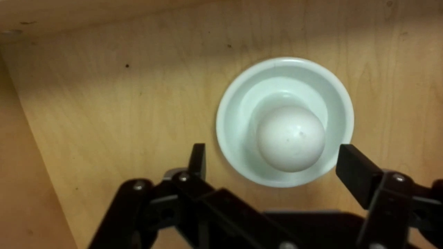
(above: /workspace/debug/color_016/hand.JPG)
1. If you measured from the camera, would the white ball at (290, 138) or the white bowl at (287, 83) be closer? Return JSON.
{"estimate": "white ball"}
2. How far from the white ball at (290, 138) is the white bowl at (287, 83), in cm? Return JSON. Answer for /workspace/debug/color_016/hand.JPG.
{"estimate_cm": 6.0}
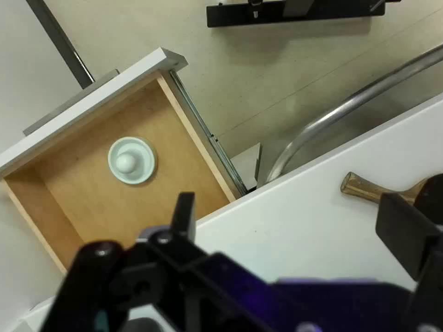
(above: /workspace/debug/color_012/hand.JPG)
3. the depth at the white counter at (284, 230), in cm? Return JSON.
{"estimate_cm": 53.7}
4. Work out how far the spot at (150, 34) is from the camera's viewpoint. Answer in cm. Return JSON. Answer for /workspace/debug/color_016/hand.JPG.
{"estimate_cm": 19.6}
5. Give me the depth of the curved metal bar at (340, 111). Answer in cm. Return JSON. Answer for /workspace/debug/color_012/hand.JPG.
{"estimate_cm": 57.1}
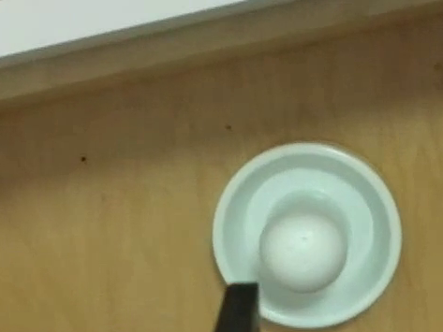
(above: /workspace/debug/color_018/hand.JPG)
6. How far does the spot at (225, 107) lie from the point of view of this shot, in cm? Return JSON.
{"estimate_cm": 37.8}
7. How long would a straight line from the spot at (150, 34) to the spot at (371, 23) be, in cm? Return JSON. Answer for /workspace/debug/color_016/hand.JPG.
{"estimate_cm": 16.3}
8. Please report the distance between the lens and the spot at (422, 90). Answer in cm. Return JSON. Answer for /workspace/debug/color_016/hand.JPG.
{"estimate_cm": 19.4}
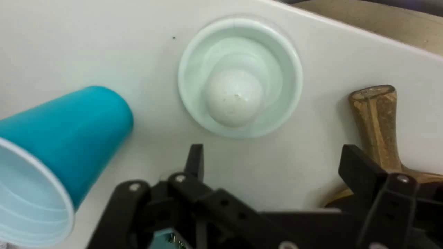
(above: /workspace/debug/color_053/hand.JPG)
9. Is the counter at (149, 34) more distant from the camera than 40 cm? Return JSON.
{"estimate": false}
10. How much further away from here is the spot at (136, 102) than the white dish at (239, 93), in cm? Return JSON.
{"estimate_cm": 8.8}
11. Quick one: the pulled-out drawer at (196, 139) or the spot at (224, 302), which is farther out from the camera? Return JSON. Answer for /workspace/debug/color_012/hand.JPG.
{"estimate": "pulled-out drawer at (196, 139)"}
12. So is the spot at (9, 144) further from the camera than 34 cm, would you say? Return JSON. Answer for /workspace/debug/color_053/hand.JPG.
{"estimate": false}
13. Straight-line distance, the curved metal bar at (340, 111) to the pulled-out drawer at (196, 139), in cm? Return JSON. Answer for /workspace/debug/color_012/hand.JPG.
{"estimate_cm": 25.0}
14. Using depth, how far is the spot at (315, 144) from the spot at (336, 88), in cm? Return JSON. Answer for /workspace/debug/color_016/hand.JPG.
{"estimate_cm": 5.5}
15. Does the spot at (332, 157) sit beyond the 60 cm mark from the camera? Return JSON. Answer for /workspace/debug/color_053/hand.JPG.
{"estimate": false}
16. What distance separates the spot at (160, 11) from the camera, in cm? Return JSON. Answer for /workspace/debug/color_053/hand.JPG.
{"estimate_cm": 20.8}
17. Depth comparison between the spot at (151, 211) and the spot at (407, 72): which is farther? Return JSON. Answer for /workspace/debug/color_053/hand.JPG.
{"estimate": "spot at (407, 72)"}
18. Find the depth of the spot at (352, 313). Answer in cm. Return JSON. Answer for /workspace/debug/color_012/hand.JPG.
{"estimate_cm": 8.4}
